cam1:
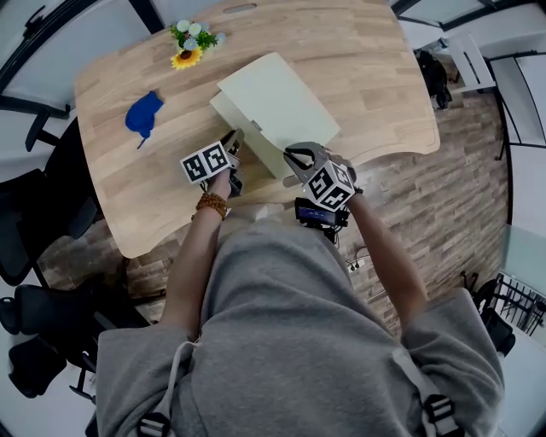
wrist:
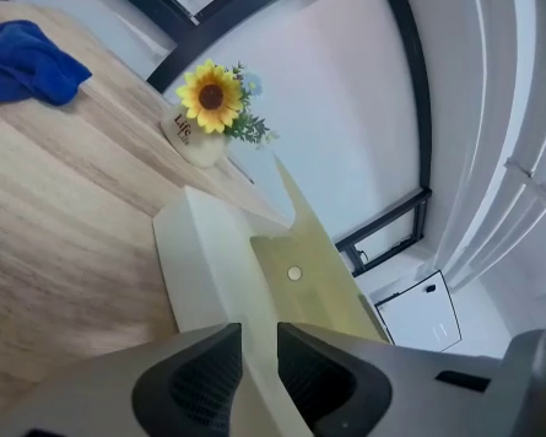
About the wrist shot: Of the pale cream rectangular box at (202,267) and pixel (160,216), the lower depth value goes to the pale cream rectangular box at (202,267).
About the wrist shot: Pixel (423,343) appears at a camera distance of 64.4 in.
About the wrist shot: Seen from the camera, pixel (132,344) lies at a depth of 3.4 in.
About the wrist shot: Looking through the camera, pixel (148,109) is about 10.5 in away.
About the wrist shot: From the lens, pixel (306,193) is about 45.3 in away.
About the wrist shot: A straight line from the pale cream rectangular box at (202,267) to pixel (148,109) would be 12.7 in long.
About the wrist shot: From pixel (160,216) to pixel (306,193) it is 41.6 in.
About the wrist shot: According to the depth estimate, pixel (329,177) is 43.5 in from the camera.
